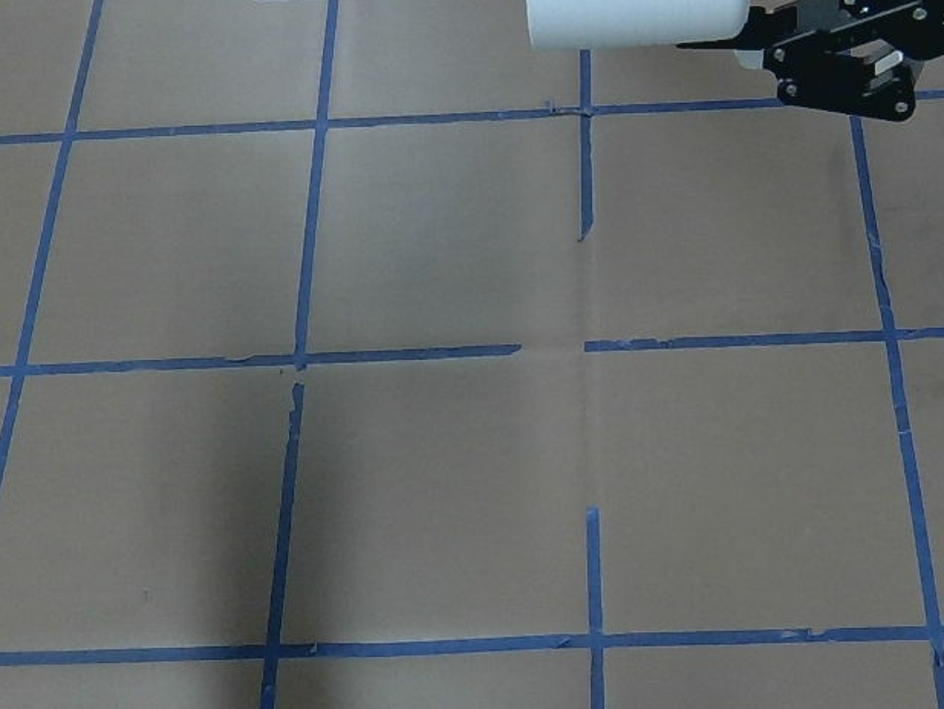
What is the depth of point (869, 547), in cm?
80.3
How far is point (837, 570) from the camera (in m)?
0.799
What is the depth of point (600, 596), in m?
0.797
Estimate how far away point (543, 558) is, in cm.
81.1
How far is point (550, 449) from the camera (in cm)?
85.2
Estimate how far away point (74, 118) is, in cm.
101.1
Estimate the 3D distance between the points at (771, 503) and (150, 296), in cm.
55.7
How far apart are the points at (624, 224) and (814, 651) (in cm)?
38.8
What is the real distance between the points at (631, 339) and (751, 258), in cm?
12.7
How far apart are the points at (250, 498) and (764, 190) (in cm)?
50.5
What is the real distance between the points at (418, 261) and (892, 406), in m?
0.414
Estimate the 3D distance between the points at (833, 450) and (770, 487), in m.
0.058
